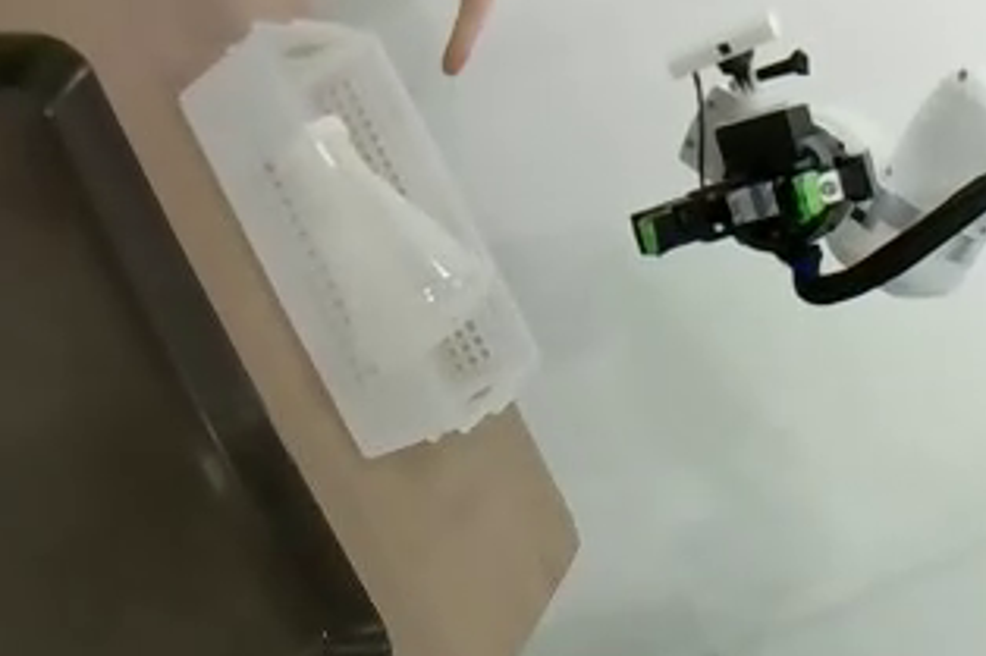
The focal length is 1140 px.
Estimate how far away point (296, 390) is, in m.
0.68
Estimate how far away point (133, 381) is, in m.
0.53
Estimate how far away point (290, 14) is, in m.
0.88
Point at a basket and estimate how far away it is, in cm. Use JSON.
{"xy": [252, 105], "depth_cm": 64.9}
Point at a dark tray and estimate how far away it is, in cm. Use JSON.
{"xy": [80, 535], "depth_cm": 45.5}
